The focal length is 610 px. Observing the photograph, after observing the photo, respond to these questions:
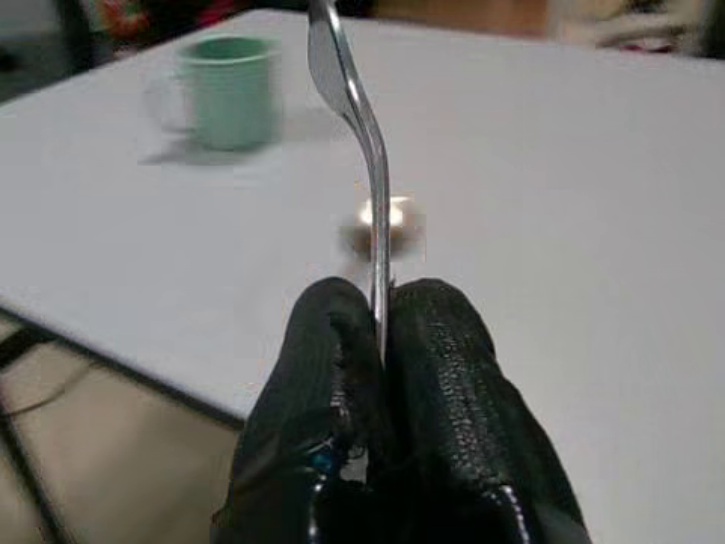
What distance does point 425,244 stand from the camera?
381 mm

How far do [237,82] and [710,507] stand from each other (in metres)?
0.392

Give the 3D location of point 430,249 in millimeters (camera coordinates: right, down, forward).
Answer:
(40, -14, 376)

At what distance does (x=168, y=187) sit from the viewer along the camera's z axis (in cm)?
45.2

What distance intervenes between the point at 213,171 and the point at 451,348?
42.7 centimetres

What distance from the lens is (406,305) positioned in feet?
0.279

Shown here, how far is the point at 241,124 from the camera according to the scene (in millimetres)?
480

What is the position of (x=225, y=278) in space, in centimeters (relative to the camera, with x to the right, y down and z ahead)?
(-8.1, 0.4, 35.8)

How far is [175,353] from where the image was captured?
30.7 centimetres

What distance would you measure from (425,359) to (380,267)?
0.089 feet

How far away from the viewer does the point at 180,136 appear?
0.523 metres

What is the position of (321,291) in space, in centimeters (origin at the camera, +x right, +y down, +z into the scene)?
(-0.6, 0.3, 8.4)

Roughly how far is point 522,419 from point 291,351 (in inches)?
1.05

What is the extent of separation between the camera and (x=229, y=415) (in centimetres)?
27.5

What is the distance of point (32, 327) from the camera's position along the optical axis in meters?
0.337

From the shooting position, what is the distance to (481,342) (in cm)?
7.8
